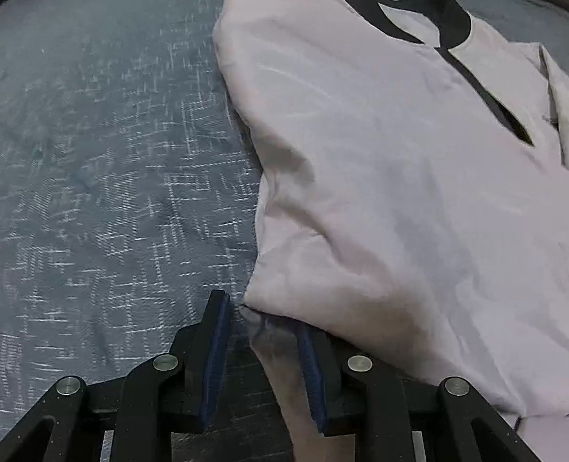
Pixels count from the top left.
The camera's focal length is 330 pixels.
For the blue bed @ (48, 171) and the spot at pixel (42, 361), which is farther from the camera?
The blue bed @ (48, 171).
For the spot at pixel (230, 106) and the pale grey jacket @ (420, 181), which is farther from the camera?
The spot at pixel (230, 106).
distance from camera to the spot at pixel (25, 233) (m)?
Around 0.135 m.
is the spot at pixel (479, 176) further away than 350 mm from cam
No.
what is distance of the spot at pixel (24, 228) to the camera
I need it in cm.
Around 13.6 cm.
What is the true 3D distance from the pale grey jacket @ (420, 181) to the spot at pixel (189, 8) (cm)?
Around 28.2 cm.
